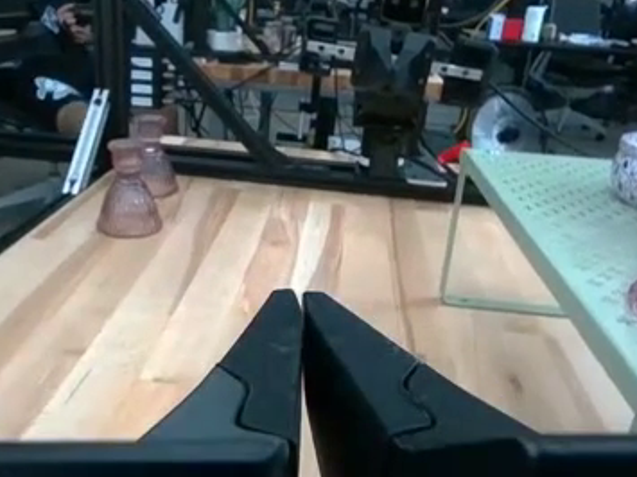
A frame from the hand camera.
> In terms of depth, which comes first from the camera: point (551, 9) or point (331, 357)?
Point (331, 357).
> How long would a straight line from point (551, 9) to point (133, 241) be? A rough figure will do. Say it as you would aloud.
Three hundred ninety-seven centimetres.
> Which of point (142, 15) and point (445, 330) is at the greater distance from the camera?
Point (142, 15).
